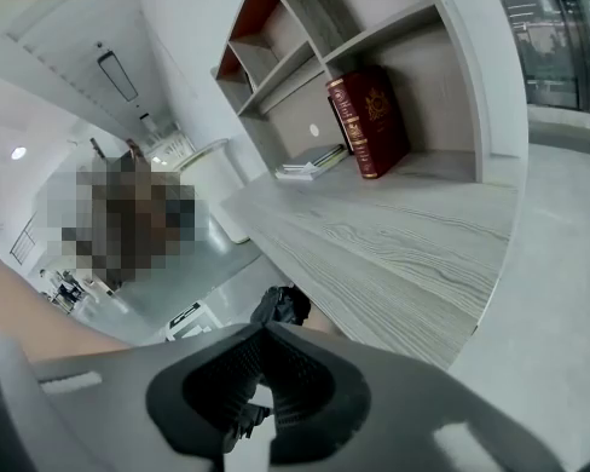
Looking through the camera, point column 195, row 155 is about 1.089 metres away.
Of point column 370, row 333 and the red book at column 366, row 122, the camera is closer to point column 370, row 333.
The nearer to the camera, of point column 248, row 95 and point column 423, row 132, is point column 423, row 132.
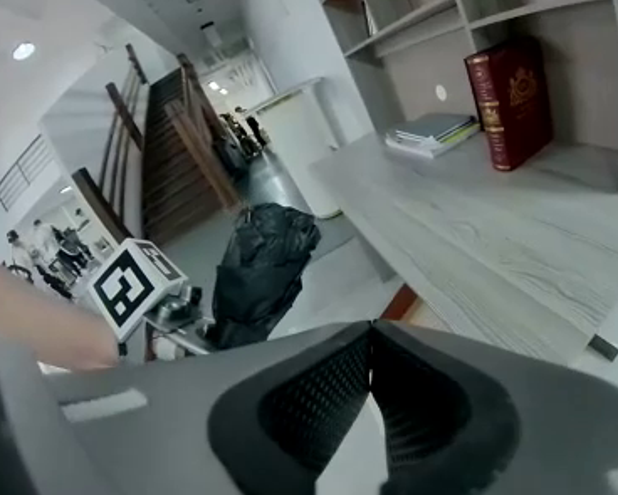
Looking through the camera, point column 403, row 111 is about 0.908 metres away.
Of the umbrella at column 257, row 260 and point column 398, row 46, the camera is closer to the umbrella at column 257, row 260.
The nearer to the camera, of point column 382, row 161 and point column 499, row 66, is point column 499, row 66.
